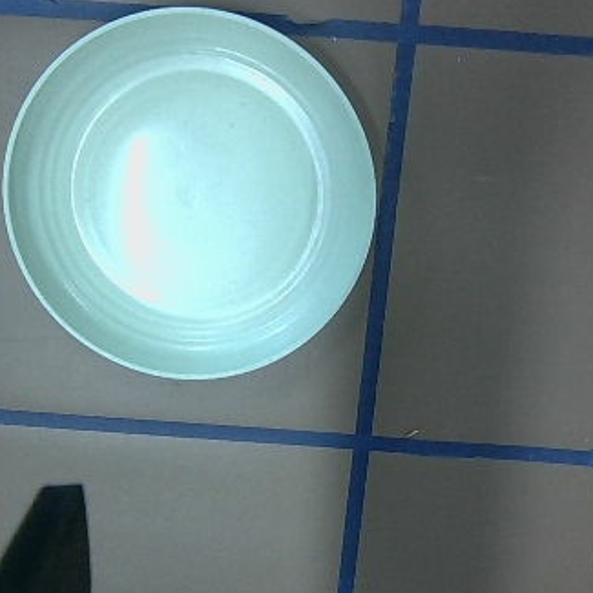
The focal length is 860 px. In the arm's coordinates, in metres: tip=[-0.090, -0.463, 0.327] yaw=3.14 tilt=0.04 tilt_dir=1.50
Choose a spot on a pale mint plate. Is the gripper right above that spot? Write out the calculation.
Pale mint plate: at (190, 181)
Where the gripper would land: (315, 219)
Error right in the image ≈ -0.068 m
Error up in the image ≈ 0.022 m
Image right, in the arm's axes = (cos(yaw), sin(yaw)) = (cos(3.14), sin(3.14)) = (-1.000, 0.002)
Image up, in the arm's axes = (-sin(yaw), cos(yaw)) = (-0.002, -1.000)
Move = error right × image right + error up × image up = -0.068 × (-1.000, 0.002) + 0.022 × (-0.002, -1.000) = (0.068, -0.022) m
New position = tip + move = (-0.090, -0.463) + (0.068, -0.022) = (-0.022, -0.485) m
Length of the move = √(0.068² + (-0.022)²) = 0.071 m
Lined up (within 0.02 m)? 0.071 ≥ 0.02, so no
